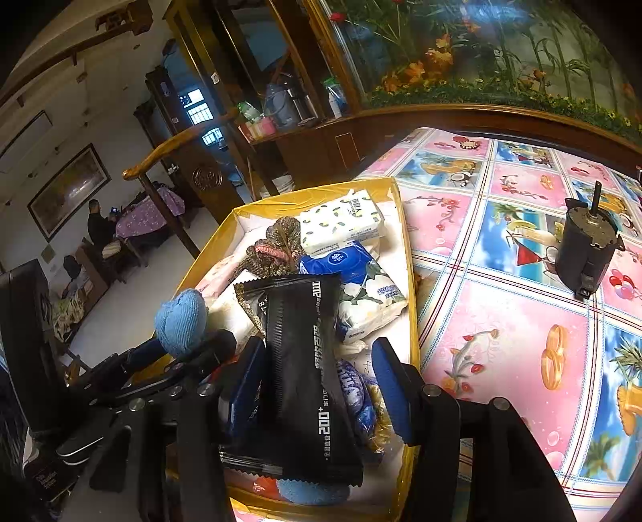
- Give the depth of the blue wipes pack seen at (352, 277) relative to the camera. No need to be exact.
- Looking through the camera, the blue wipes pack seen at (352, 277) is about 18 centimeters away.
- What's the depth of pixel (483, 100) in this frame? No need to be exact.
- Looking through the camera, pixel (483, 100) is about 73 centimeters away.
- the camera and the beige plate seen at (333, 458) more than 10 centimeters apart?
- I can't find the beige plate in this picture.
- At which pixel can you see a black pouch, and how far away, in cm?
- (305, 361), 12 centimeters
